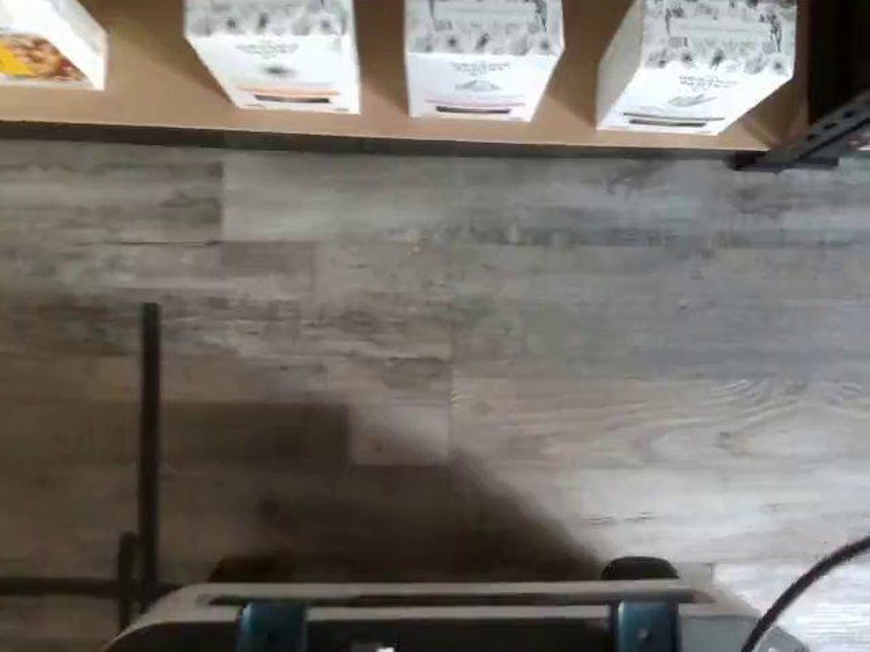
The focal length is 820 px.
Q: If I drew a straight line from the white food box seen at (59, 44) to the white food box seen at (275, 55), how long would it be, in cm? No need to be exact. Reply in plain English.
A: ~19 cm
